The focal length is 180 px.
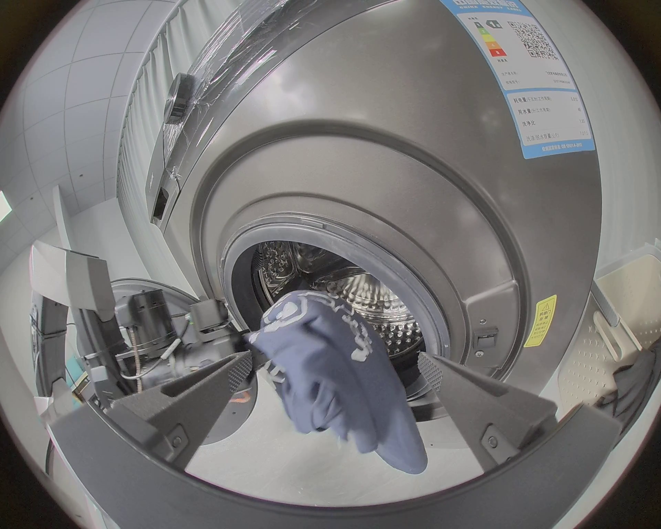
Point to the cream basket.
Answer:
(623, 324)

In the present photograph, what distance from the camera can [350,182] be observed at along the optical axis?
111 mm

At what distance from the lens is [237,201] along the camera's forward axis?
0.539 ft

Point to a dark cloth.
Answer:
(636, 385)

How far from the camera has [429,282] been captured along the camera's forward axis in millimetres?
123

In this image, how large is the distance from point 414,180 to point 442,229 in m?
0.035

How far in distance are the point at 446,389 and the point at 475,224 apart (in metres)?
0.093

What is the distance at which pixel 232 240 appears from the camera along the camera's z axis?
0.192 m

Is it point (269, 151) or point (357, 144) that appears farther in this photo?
point (269, 151)

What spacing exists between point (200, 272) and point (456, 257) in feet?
1.192

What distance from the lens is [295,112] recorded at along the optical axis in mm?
94

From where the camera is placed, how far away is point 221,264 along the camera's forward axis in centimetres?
22.4

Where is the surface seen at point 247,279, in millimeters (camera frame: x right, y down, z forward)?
(-140, 27, 281)

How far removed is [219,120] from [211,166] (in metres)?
0.048

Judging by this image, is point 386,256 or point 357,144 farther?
point 386,256

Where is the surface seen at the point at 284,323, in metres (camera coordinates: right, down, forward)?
(-0.042, 0.055, 0.155)

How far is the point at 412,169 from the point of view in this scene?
8.9cm

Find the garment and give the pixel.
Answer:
(337,372)

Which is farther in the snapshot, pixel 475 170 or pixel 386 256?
pixel 386 256

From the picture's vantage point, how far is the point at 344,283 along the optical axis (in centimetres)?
55.2
